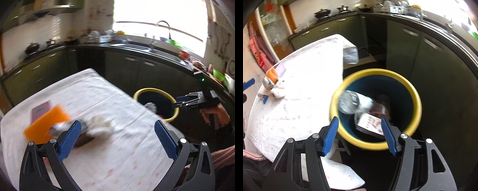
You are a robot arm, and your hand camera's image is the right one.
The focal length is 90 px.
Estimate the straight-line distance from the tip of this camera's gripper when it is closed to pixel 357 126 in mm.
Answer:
154

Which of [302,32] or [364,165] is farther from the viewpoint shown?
[302,32]

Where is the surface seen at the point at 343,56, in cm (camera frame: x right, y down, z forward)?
(-10.3, -24.8, 51.3)

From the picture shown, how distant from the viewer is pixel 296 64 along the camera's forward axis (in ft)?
1.043

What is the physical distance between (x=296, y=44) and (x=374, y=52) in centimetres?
137.2

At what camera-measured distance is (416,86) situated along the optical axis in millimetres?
583

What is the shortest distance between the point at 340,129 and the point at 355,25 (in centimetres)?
162.9

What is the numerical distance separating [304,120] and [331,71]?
0.155 m

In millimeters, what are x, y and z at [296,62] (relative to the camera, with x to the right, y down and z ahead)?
(-305, -165, 335)

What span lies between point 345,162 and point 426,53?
1030 mm

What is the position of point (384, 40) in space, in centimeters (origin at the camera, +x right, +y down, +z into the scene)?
(25.0, -57.4, 77.7)

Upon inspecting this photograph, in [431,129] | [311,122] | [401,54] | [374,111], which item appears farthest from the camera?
[401,54]

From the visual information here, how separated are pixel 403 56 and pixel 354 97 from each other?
0.614m

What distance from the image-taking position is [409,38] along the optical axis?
0.440m

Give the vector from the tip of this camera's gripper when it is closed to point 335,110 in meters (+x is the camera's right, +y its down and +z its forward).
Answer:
(-0.062, -0.003, 0.084)

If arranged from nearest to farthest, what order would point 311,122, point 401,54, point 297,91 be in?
point 311,122
point 297,91
point 401,54

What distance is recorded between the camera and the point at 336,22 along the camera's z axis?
106.6 centimetres

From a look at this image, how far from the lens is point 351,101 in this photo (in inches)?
8.79

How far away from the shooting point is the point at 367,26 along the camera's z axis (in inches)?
38.91

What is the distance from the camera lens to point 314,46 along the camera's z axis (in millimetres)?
381

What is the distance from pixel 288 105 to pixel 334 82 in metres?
0.152

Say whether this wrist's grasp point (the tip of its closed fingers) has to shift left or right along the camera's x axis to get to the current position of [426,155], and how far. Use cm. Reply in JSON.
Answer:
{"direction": "right", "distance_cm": 5.3}

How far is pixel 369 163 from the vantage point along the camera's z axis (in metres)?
0.636

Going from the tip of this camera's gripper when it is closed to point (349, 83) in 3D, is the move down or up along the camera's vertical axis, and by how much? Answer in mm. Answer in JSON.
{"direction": "up", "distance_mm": 76}

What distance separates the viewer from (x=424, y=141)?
0.063 meters

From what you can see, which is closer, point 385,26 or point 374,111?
point 374,111

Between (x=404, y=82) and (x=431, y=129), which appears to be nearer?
(x=404, y=82)
